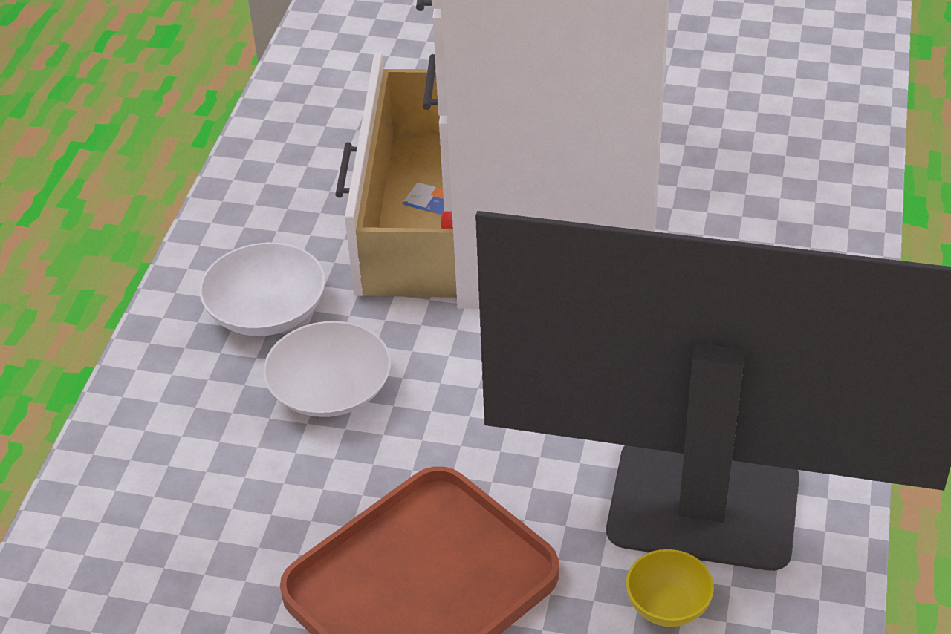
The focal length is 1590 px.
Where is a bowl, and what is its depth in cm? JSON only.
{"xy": [327, 368], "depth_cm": 211.9}
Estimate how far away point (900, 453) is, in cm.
179.6
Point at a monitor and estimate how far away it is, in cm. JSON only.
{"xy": [715, 373], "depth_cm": 173.4}
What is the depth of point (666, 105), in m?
2.52
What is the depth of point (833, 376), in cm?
173.5
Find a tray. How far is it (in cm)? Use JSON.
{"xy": [423, 565], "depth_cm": 188.2}
